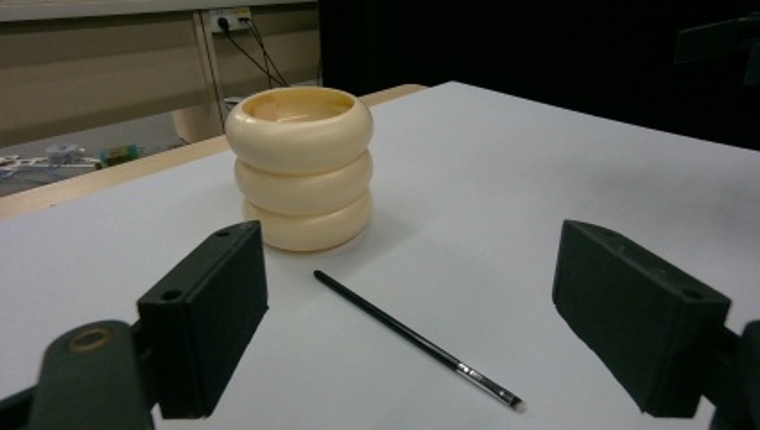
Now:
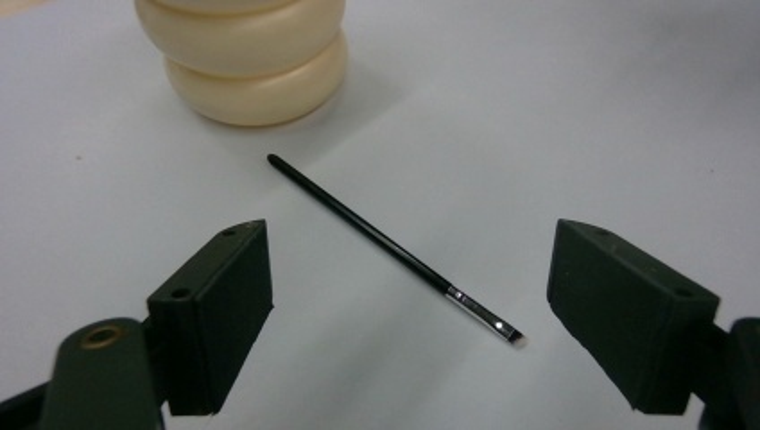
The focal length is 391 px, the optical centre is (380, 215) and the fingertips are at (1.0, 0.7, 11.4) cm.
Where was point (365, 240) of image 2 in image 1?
[390, 331]
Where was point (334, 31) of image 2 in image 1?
[364, 188]
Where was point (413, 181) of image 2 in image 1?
[427, 289]
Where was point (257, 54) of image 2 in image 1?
[312, 199]
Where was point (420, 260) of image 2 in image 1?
[435, 345]
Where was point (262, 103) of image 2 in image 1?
[309, 233]
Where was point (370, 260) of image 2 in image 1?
[393, 345]
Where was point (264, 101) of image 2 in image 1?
[311, 232]
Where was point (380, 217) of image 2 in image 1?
[402, 314]
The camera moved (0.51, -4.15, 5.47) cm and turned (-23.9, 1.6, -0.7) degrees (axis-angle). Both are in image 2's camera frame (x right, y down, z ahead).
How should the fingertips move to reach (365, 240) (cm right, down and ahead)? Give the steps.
Match in image 1: (390, 331)
Lens distortion: small
With the camera's turn undone = (390, 331) rotated by (23.9, -1.6, 0.7) degrees = (378, 164)
Shift in y = 164 - 240 = -76 px
Pixels from centre = 164 - 215 = -51 px
Depth = (focal length * move down - pixels from centre * move ahead) / shift = (391 * (-4.15) - (-51) * 5.47) / (-76) = (-1622.65 - (-278.97)) / (-76) = -1343.68 / (-76) = 17.7 cm
Right of the camera = (x - centre x) * depth / focal length = (365 - 380) * 17.7 / 391 = -0.7 cm
Down from the camera = (y - centre y) * depth / focal length = (240 - 215) * 17.7 / 391 = 1.1 cm
Offset = (right, down, depth) - fingertips = (-0.7, 1.1, 17.7) - (1.0, 0.7, 11.4) = (-1.7, 0.4, 6.3) cm
Between the fingers? no
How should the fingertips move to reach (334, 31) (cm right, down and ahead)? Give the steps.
Match in image 1: (364, 188)
Lens distortion: small, but the shift is too small to rely on once the turn is undone
Estimated depth ~ 19.8 cm
Right of the camera = (x - centre x) * depth / focal length = (334 - 380) * 19.8 / 391 = -2.3 cm
Down from the camera = (y - centre y) * depth / focal length = (31 - 215) * 19.8 / 391 = -9.3 cm
Offset = (right, down, depth) - fingertips = (-2.3, -9.3, 19.8) - (1.0, 0.7, 11.4) = (-3.3, -10.0, 8.4) cm
Between the fingers? no
